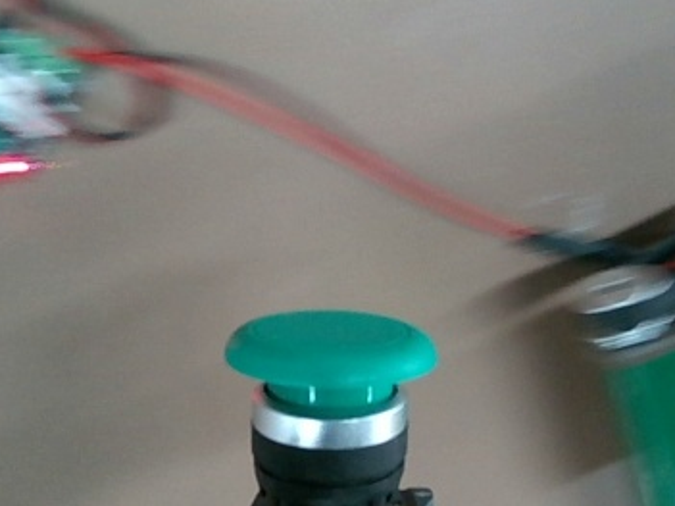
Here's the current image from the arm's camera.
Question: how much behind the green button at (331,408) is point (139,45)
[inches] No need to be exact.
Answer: about 6 inches

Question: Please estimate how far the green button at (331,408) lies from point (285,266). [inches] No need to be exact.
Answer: about 7 inches

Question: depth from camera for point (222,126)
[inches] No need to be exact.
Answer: about 11 inches

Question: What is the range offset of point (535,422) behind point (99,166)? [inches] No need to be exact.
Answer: about 3 inches

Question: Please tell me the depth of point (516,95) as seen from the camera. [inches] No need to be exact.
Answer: about 12 inches

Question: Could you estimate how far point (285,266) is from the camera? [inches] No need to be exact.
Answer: about 12 inches

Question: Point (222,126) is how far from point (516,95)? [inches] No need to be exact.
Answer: about 5 inches

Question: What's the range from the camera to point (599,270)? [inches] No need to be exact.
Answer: about 13 inches

